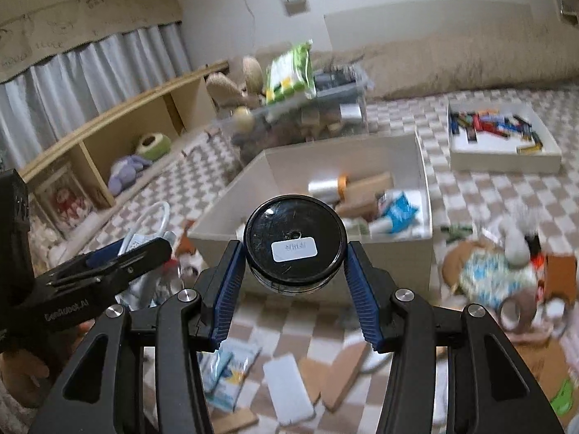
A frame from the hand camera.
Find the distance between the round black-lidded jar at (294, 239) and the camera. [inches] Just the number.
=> 4
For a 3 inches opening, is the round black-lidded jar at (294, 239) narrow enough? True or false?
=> True.
